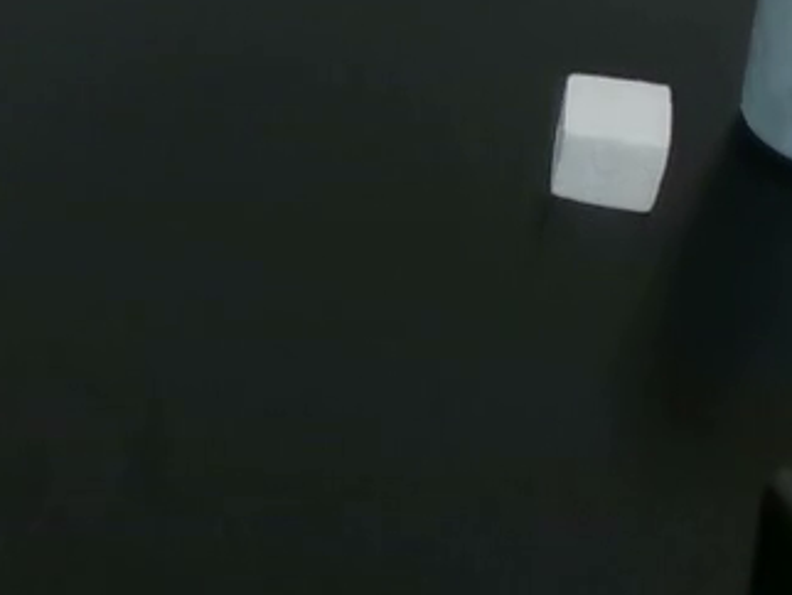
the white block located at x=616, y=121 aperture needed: 3.6cm
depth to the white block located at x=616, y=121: 48.7cm
